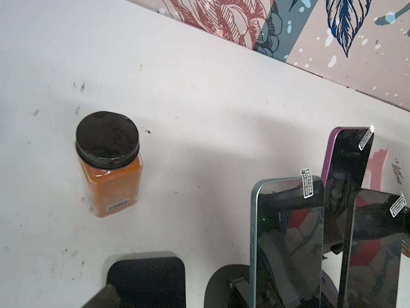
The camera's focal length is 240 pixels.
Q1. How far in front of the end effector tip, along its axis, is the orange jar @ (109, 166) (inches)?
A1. Measured along the approach axis, the fingertips are short of the orange jar @ (109, 166) by 3.6 in.

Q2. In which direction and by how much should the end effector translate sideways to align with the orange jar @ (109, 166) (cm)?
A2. Measured left/right from the fingertips, the orange jar @ (109, 166) sits 8.6 cm to the left.

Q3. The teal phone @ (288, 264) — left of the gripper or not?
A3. no

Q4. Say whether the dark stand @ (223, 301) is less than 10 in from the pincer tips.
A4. yes

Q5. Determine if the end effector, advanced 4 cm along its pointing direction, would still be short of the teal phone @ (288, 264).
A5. yes

